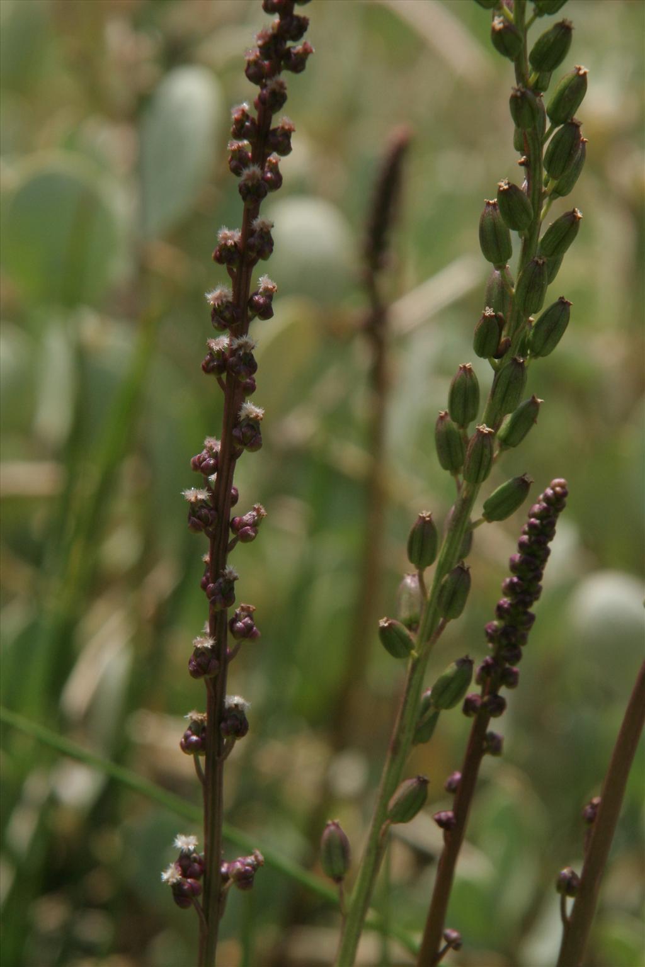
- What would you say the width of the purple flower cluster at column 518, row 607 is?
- Around 0.1 inches across.
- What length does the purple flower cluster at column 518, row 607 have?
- Around 0.8 inches, longest side.
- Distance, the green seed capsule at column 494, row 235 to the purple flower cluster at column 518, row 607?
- It's about 1.1 inches.
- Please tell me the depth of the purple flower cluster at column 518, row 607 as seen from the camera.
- I'd say 5.4 inches.
